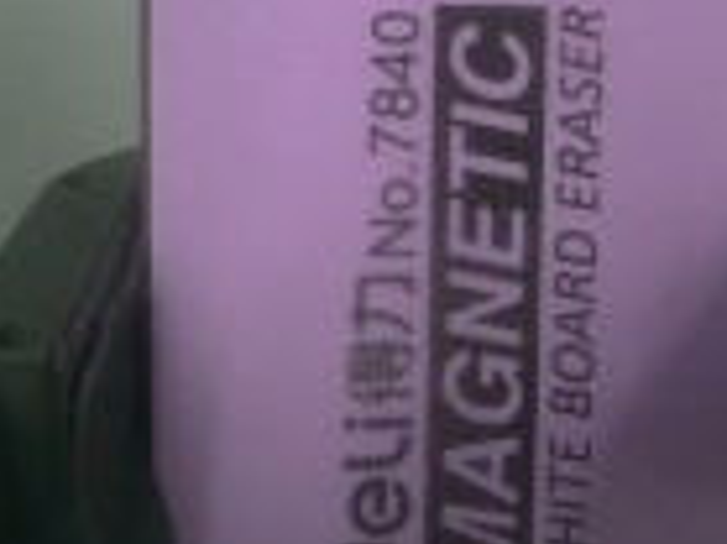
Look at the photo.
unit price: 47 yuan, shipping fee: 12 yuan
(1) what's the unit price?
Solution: 47 yuan
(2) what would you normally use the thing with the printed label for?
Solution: it's for wiping marker off a whiteboard.
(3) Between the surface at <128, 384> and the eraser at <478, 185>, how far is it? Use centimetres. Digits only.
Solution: 2.9
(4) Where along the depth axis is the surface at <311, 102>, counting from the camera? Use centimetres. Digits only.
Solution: 8.2
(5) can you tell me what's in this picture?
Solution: it's a close-up of a purple-pink deli magnetic whiteboard eraser with sideways printing, next to a dark gripper part on the left.
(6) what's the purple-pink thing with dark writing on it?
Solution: a magnetic whiteboard eraser
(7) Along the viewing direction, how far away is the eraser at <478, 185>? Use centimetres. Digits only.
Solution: 8.4
